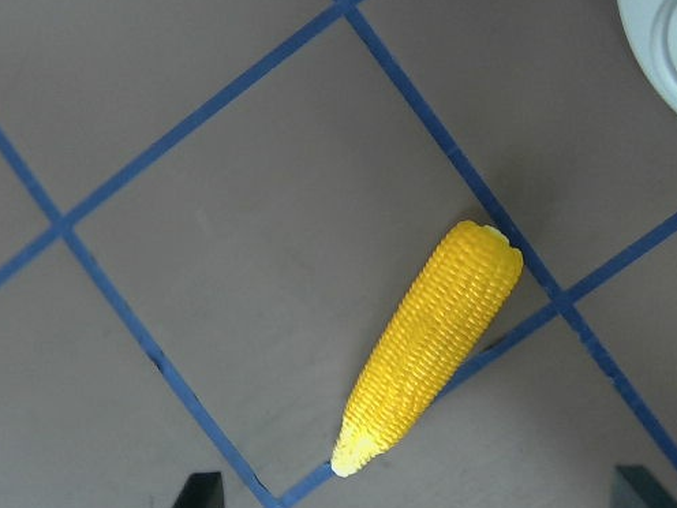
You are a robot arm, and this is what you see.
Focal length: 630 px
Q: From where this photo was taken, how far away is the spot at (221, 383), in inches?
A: About 17.1 in
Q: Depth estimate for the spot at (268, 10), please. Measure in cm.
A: About 41.1 cm
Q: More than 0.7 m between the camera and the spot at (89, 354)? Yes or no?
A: No
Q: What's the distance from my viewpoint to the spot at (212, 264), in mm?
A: About 428 mm
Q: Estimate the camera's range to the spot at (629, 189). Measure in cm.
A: About 39.6 cm
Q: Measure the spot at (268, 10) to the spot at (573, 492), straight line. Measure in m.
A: About 0.376 m
